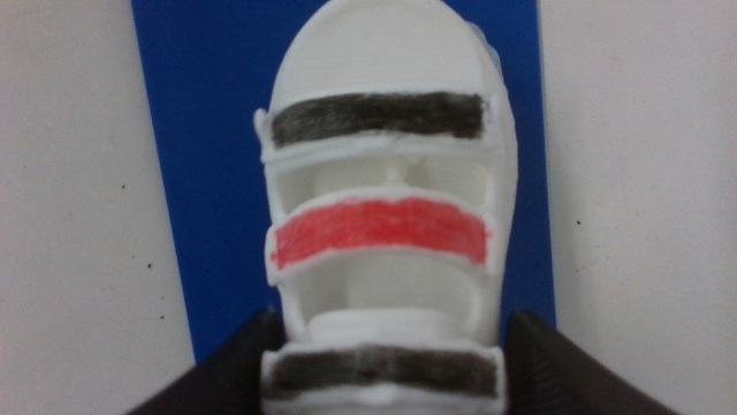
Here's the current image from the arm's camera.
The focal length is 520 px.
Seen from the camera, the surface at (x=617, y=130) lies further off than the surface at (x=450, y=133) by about 0.051 m.
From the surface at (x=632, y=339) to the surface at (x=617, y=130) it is 0.059 m.
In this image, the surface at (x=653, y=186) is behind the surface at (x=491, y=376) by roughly 0.063 m.
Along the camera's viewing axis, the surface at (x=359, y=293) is 0.087 m out.
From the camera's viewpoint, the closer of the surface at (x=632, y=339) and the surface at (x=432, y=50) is the surface at (x=432, y=50).
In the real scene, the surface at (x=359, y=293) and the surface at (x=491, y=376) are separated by 0.025 m, point to point.
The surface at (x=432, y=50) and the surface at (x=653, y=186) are 0.088 m apart.
